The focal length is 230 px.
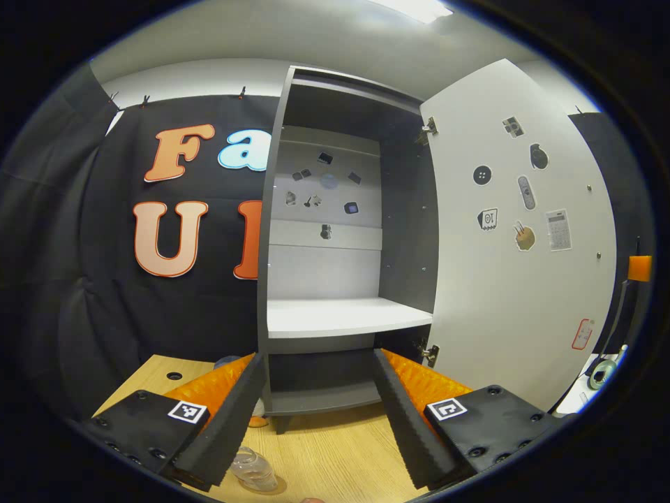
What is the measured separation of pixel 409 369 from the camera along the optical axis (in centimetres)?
11.5

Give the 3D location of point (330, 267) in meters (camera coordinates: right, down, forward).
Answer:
(-0.012, 0.053, 0.627)

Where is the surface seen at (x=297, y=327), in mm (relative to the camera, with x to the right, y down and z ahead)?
(-58, 139, 333)

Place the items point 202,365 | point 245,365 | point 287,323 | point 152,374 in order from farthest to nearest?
point 202,365, point 152,374, point 287,323, point 245,365

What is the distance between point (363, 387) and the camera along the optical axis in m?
0.414

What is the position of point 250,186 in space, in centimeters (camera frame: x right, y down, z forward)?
(-29.7, -26.9, 72.7)

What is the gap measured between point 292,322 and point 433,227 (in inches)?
14.41

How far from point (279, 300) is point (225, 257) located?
27.2 cm

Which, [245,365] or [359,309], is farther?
[359,309]

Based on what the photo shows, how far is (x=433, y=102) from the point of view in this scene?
0.394m

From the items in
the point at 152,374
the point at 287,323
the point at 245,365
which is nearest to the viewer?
the point at 245,365

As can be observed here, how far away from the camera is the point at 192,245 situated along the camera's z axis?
2.096 feet

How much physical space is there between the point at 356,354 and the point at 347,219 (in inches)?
17.94

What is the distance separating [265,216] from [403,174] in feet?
1.458

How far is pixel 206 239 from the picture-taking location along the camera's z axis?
2.147 ft

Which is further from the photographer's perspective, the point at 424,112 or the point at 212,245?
the point at 212,245

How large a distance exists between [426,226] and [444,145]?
0.217m

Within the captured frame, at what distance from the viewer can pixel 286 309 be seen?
457mm

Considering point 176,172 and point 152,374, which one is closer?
point 152,374

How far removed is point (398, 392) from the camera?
0.296 ft

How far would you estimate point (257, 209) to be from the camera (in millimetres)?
702

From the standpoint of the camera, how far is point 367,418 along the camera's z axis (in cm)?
41.4

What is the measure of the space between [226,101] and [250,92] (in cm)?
13.8
